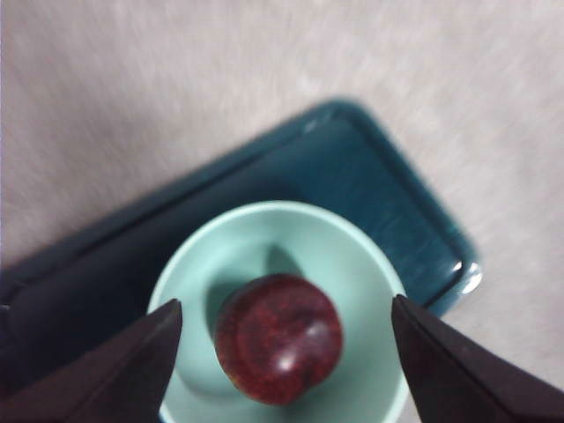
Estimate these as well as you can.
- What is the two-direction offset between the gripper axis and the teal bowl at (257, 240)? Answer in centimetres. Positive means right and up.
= (-1.8, -2.2)
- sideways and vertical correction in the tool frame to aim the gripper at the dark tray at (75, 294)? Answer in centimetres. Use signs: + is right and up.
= (-11.5, -4.6)
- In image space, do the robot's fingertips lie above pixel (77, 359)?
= yes
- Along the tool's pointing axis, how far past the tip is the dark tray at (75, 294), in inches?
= 3.2
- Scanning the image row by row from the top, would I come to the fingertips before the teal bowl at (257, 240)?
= no
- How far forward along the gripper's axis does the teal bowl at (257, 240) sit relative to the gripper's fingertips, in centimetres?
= 9.9
